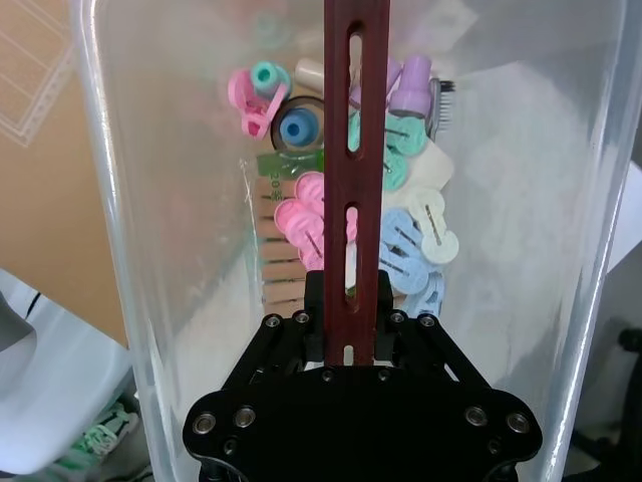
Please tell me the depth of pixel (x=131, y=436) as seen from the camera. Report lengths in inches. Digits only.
41.9
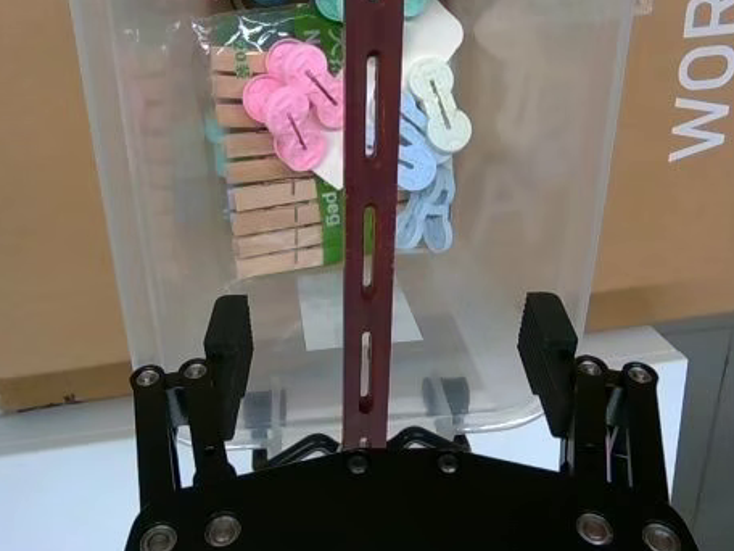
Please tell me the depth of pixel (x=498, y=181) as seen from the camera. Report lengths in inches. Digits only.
15.9
